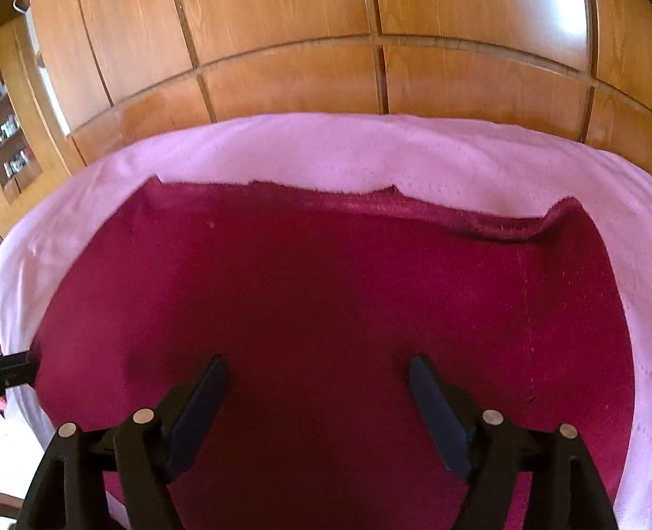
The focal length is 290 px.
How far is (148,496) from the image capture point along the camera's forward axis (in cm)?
4.0

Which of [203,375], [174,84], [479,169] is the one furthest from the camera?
[174,84]

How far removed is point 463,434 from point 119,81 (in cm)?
92.5

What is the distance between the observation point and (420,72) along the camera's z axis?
402 millimetres

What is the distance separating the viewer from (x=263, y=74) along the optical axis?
19.13 inches

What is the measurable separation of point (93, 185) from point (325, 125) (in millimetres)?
488

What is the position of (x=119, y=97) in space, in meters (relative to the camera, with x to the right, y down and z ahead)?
(-0.563, -0.480, 0.566)

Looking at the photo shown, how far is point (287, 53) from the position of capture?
44.8 centimetres

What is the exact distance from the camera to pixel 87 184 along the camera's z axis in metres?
0.47

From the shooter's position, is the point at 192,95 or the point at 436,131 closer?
the point at 436,131

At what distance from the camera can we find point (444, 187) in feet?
0.84

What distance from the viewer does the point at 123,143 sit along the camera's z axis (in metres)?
0.70

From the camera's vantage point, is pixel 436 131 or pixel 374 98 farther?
pixel 374 98

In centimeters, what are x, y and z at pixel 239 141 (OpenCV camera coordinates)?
(-12.7, -18.7, 40.1)

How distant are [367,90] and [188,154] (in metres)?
0.33

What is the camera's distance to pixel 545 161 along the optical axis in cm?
29.2

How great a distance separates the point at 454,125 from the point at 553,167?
162 mm

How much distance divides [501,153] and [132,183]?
552 mm

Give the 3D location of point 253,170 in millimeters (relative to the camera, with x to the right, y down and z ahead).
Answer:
(-83, -111, 324)

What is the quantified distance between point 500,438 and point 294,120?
1.524 feet

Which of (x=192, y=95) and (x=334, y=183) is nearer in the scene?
(x=334, y=183)

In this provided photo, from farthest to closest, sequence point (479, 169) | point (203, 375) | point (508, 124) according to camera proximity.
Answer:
point (508, 124), point (479, 169), point (203, 375)

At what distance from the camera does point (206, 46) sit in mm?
441
